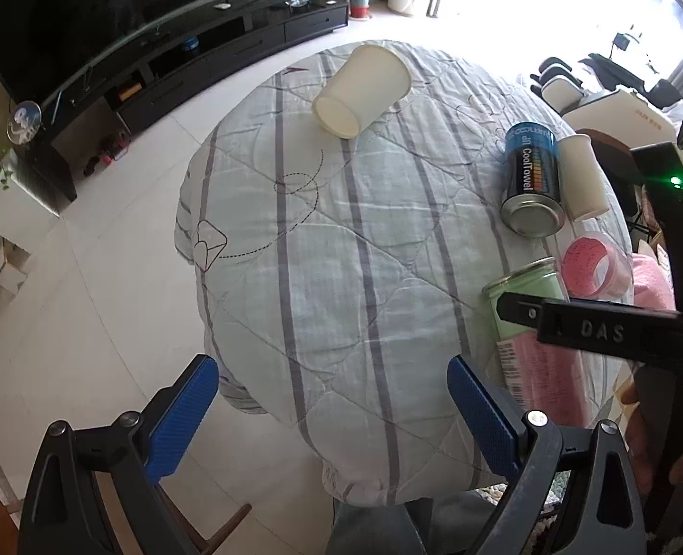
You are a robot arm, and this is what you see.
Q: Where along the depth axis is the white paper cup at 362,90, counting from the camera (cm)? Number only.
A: 23
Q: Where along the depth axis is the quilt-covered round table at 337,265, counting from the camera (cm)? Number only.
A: 22
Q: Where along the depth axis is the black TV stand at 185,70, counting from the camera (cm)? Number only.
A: 103
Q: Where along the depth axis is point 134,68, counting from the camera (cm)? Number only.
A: 81
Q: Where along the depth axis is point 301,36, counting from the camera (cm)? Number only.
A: 136
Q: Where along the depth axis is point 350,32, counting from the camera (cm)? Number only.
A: 152
